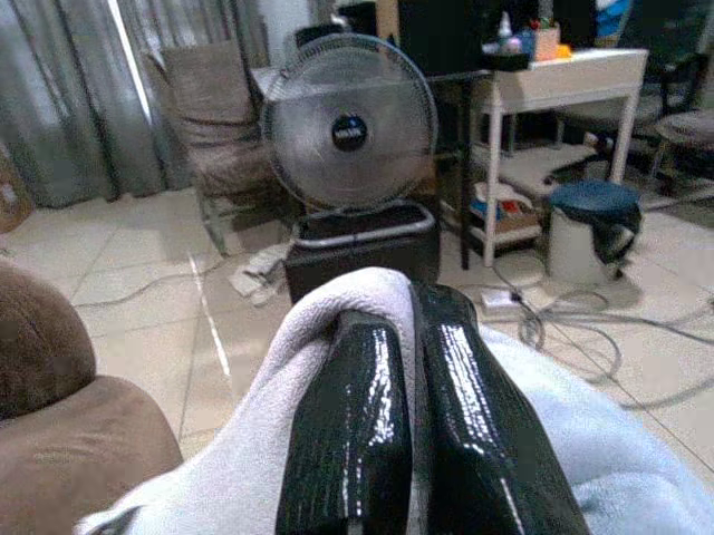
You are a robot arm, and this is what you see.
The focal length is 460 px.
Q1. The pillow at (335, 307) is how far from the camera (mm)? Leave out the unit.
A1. 88

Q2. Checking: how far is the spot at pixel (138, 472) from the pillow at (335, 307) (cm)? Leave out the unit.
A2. 66.6

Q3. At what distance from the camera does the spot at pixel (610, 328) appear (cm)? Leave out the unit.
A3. 129.2

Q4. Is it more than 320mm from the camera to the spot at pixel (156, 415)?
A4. yes

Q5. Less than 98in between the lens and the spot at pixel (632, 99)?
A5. yes

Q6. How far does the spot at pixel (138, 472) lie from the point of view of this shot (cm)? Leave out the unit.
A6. 61.8

